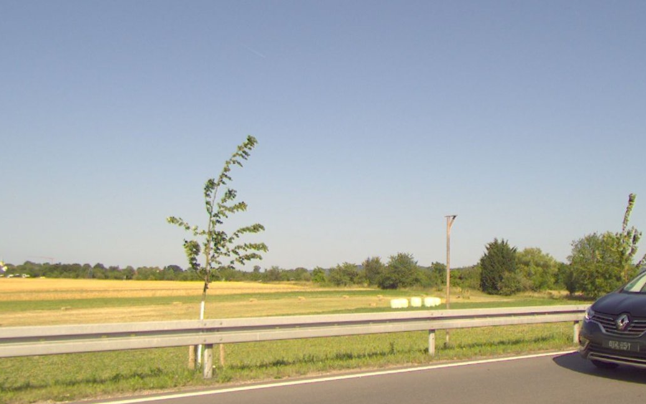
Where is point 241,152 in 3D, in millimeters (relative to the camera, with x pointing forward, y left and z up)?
(11854, 1559, 898)

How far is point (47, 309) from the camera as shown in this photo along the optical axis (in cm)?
5408

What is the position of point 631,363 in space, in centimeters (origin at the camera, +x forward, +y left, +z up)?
(895, -461, -231)

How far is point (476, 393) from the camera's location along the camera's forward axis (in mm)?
6884

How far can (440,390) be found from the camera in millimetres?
6970

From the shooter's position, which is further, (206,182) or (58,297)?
(58,297)

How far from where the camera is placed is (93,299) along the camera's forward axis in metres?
68.8

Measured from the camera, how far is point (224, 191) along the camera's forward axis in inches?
480

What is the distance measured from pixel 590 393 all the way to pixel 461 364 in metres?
2.07

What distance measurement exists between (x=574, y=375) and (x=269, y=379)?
4074 mm

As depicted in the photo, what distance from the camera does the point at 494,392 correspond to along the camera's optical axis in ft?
22.8

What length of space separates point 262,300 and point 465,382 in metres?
62.5

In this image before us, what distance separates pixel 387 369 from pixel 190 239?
4.25 metres

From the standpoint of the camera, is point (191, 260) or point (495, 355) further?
point (191, 260)

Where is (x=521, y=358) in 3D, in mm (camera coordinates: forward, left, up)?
(9449, -3117, -2364)

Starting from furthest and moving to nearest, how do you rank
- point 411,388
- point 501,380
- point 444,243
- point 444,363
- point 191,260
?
point 444,243, point 191,260, point 444,363, point 501,380, point 411,388

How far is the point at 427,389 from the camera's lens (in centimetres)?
701

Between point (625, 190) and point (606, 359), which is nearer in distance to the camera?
point (606, 359)

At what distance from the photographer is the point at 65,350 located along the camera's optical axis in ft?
22.1

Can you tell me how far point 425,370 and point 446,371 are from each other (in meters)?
0.29

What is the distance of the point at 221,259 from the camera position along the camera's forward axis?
1150 cm

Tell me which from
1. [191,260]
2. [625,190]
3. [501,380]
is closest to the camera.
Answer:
[501,380]

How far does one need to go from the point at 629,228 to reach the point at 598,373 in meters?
13.4
